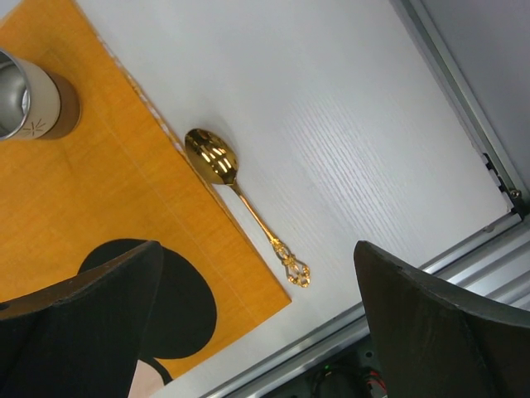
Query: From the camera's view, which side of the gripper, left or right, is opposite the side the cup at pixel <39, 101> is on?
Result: right
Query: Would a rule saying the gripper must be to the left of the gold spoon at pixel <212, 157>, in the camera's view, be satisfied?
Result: no
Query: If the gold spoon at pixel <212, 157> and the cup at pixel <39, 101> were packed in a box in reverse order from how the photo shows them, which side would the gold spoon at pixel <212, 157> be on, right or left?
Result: left
